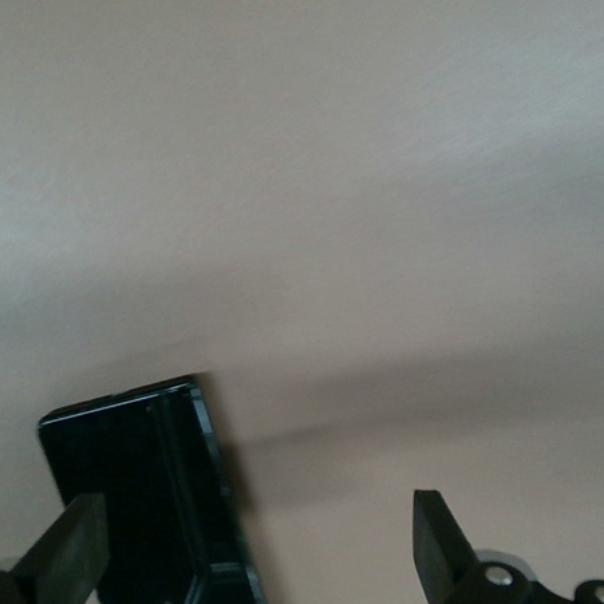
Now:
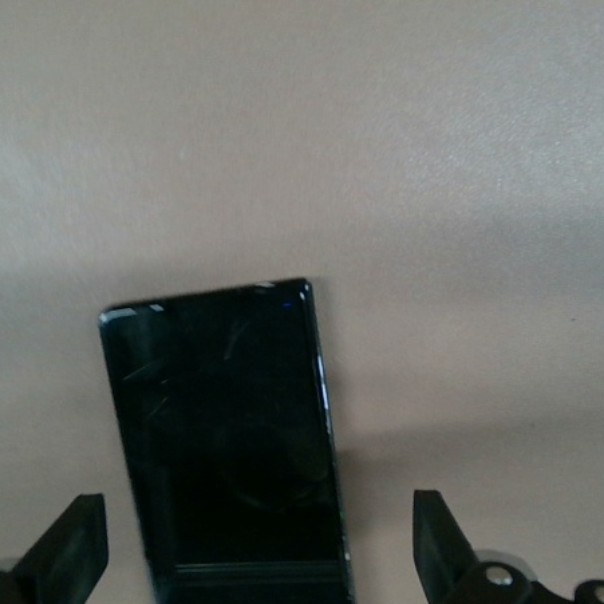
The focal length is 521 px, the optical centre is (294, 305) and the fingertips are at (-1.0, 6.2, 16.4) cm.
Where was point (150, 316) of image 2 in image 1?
[75, 424]
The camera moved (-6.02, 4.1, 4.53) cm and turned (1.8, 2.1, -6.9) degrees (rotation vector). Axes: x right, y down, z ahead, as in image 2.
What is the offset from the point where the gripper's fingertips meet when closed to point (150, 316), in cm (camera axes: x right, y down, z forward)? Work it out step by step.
In image 1: (75, 424)
Lens distortion: small
With the camera's turn undone = (75, 424) rotated by (-1.8, -2.1, 6.9) degrees = (36, 414)
Disparity in x = 36 - 150 = -114 px
Pixels from centre = 36 - 294 = -258 px
Depth = (focal length × move right - pixels from centre × move ahead) / disparity = (521 × (-6.02) - (-258) × 4.53) / (-114) = (-3136.42 - (-1168.74)) / (-114) = -1967.68 / (-114) = 17.3 cm
Right of the camera = (x - centre x) × depth / focal length = (150 - 294) × 17.3 / 521 = -4.8 cm
Down from the camera = (y - centre y) × depth / focal length = (316 - 305) × 17.3 / 521 = 0.4 cm
From the fingertips = (right, down, depth) - fingertips = (-4.8, 0.4, 17.3) - (-1.0, 6.2, 16.4) = (-3.8, -5.8, 0.9) cm
Between the fingers? no
